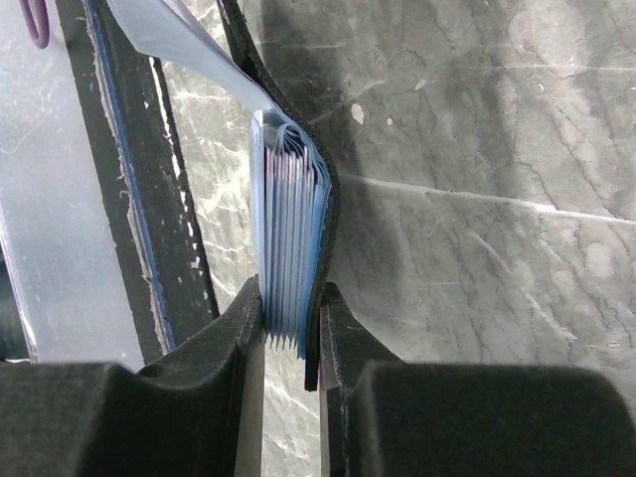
From the camera's point of view, is pixel (135, 95) or pixel (529, 343) farther away?
=> pixel (135, 95)
How much extra distance from the camera does pixel (281, 56) have compared with pixel (254, 171), in centimetres? Round it.
=> roughly 8 centimetres
How far from the camera would you say pixel (445, 26) is, in centimetres? Round it.
=> roughly 14 centimetres
